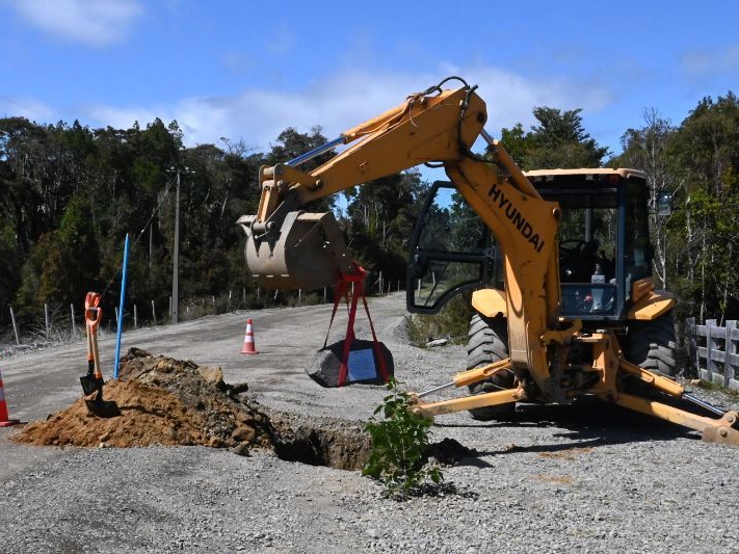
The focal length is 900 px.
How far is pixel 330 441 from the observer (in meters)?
9.61

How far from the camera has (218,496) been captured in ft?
21.6

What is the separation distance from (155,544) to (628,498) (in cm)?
355

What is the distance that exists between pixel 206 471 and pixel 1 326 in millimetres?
34370

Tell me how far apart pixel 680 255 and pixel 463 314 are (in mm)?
5709

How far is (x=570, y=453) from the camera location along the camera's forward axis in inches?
343

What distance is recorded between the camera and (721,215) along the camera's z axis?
2356cm

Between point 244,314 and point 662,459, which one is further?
point 244,314

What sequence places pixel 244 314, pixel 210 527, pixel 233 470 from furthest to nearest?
pixel 244 314 > pixel 233 470 > pixel 210 527

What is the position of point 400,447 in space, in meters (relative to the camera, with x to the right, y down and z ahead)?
(0.24, 1.33, 7.05)

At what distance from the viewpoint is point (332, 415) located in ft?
35.2

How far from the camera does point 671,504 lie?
667 cm

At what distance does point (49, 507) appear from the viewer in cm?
596

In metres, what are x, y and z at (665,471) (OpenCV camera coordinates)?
(2.54, 1.67, 7.79)

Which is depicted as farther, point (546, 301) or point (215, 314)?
point (215, 314)

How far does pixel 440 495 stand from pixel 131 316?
3597cm

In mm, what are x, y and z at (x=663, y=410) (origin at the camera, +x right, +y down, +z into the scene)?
(3037, 1374, 9391)

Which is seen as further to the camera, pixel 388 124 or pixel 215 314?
pixel 215 314

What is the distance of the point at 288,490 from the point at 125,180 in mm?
53654

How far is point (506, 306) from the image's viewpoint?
9547 mm

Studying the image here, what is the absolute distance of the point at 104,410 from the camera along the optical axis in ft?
27.8

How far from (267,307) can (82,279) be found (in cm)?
1025

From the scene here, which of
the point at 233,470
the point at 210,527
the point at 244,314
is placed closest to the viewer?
the point at 210,527
